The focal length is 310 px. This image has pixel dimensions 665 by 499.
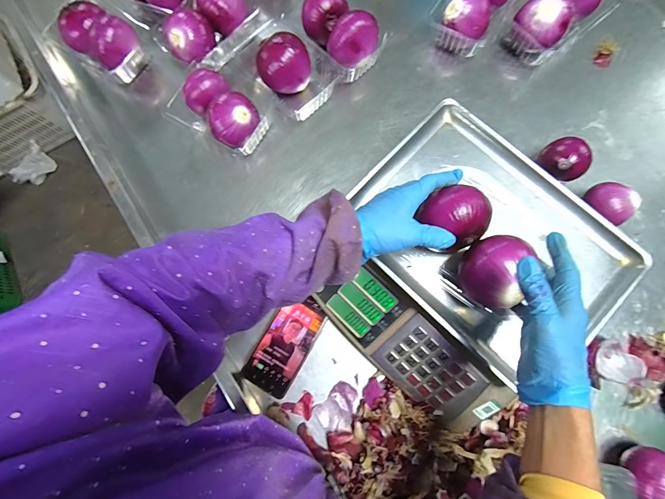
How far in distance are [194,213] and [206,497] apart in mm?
441

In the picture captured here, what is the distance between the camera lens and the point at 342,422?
47.4 cm

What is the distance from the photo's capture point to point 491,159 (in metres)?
0.44

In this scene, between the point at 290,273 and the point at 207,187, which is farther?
the point at 207,187

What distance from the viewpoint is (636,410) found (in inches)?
18.53

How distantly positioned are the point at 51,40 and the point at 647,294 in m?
1.18

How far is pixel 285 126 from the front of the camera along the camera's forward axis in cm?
56.9

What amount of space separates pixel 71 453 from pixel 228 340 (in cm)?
35.5

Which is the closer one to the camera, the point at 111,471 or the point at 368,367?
the point at 111,471

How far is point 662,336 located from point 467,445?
36.3cm

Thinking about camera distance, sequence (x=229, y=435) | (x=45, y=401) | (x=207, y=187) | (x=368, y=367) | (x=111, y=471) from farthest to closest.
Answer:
(x=207, y=187)
(x=368, y=367)
(x=229, y=435)
(x=111, y=471)
(x=45, y=401)

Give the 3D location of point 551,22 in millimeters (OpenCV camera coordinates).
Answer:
(372, -386, 526)

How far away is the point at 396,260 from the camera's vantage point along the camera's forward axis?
403mm

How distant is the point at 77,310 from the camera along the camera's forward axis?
0.616ft

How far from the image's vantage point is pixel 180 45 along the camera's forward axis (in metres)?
0.52

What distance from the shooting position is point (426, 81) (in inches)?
23.02

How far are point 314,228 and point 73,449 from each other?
21.1 centimetres

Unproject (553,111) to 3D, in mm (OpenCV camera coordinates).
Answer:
(410, -256, 574)

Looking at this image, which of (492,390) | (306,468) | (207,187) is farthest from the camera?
(207,187)

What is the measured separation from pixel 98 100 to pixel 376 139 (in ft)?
1.79

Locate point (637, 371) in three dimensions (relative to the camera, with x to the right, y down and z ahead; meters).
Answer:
(0.462, 0.184, 0.470)

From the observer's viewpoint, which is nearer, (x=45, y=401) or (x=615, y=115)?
(x=45, y=401)

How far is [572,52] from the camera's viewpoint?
590mm
